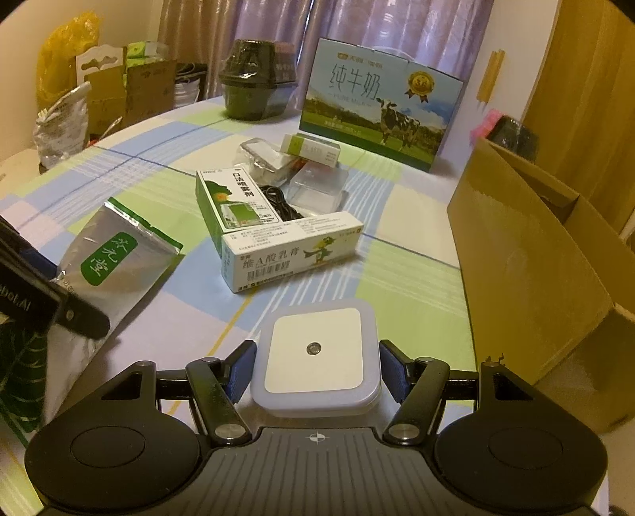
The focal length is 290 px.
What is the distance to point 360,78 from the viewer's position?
1.462ft

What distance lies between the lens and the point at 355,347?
0.127 metres

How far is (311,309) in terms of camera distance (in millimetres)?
150

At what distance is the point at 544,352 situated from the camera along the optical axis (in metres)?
0.135

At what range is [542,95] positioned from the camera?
446 millimetres

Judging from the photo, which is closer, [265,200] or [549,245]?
[549,245]

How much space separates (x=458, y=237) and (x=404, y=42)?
1270 millimetres

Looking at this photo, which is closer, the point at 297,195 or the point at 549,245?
the point at 549,245

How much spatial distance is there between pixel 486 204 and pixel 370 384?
257mm

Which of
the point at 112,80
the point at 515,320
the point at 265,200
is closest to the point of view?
the point at 515,320

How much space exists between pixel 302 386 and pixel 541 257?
17.6cm

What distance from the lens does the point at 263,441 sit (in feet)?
0.181

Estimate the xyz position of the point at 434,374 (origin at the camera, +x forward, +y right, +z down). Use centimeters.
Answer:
(8.4, 3.7, 3.1)

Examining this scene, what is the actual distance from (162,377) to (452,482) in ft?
0.277

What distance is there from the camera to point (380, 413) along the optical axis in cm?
15.9

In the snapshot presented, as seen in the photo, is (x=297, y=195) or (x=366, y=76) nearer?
(x=297, y=195)

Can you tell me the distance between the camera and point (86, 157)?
0.336 metres

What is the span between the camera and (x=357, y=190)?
15.56 inches

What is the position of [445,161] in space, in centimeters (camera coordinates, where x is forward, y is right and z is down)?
(62.5, 30.7, -27.1)

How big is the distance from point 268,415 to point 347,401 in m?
0.054

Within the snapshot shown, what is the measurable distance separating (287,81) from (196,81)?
3.476 ft

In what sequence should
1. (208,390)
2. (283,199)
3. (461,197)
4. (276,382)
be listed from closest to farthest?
(208,390), (276,382), (283,199), (461,197)

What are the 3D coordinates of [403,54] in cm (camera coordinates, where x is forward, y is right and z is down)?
(107.1, 40.8, -103.7)
